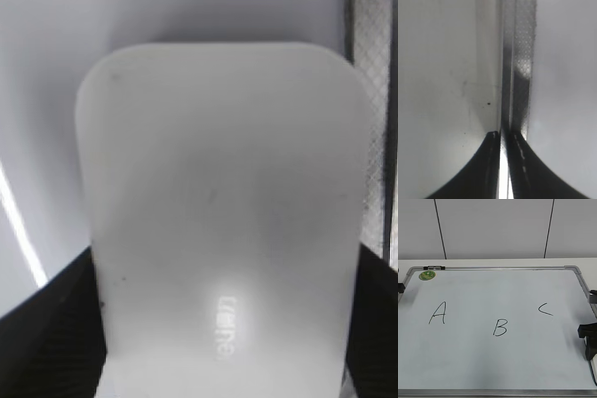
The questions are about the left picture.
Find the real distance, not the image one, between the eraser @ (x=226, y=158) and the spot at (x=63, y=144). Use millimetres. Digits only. 60
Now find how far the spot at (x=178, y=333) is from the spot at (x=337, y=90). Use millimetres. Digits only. 68
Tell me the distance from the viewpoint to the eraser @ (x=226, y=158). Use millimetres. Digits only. 92
